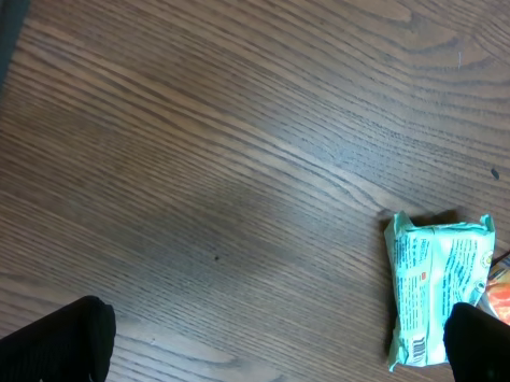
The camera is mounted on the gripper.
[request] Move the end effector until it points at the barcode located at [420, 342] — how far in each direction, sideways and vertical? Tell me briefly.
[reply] You'd go 10.4 cm right and 13.4 cm down.
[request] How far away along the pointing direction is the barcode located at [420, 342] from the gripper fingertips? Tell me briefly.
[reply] Estimated 10.8 cm.
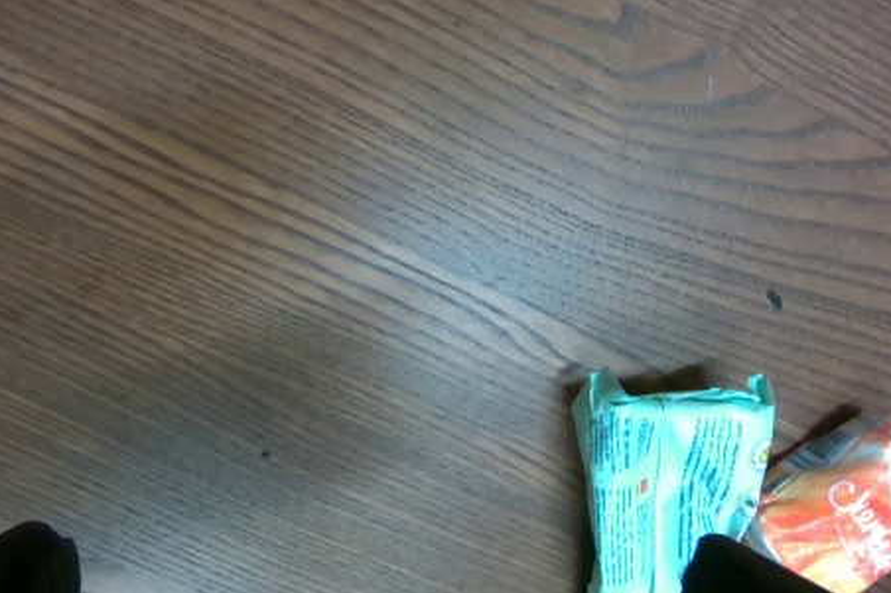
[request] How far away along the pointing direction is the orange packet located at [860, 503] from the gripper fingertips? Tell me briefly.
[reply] Estimated 12.4 cm.
